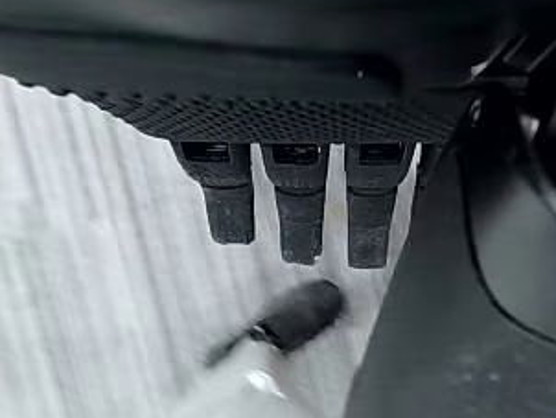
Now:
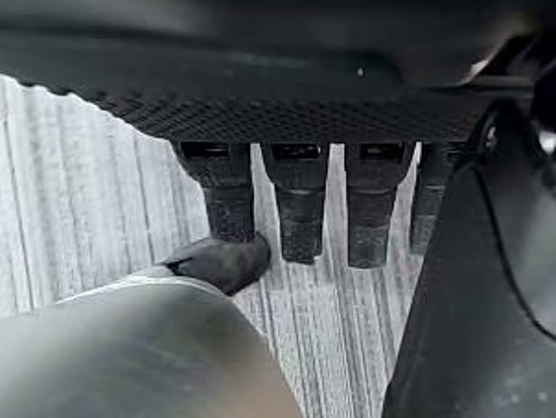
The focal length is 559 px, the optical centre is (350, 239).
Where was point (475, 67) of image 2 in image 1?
on the gripper
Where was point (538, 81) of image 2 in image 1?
on the gripper
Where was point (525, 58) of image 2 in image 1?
on the gripper
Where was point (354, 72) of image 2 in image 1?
on the gripper
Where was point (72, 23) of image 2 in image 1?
on the gripper
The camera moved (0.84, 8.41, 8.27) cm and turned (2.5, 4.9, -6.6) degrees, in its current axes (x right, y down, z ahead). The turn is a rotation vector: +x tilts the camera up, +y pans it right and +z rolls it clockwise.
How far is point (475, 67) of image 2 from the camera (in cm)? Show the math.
Same point in image 1: it moves with the camera, so can't triangulate
Depth by eye ~ 6.2 cm
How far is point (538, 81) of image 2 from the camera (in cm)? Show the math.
Same point in image 1: it moves with the camera, so can't triangulate
Depth by eye ~ 6.6 cm
